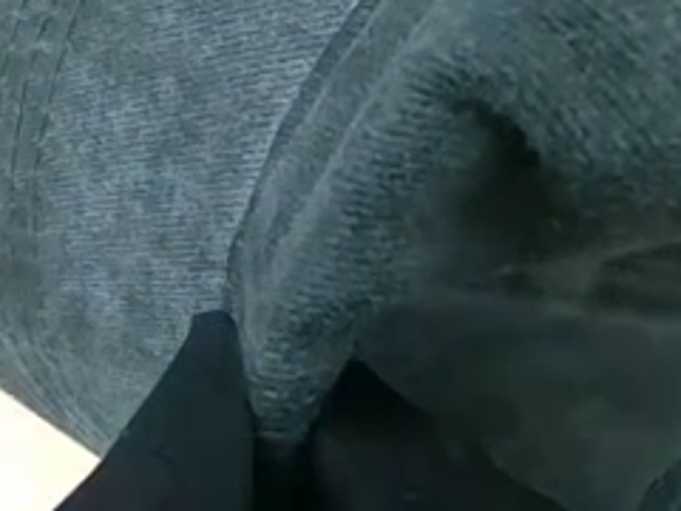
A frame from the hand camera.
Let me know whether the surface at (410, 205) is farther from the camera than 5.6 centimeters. yes
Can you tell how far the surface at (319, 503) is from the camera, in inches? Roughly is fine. about 3 inches
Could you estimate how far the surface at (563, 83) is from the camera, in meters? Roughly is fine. about 0.09 meters
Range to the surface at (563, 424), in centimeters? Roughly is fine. about 12 centimeters
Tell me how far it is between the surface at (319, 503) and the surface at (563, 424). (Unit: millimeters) about 55 millimeters
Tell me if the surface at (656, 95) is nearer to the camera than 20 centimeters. yes
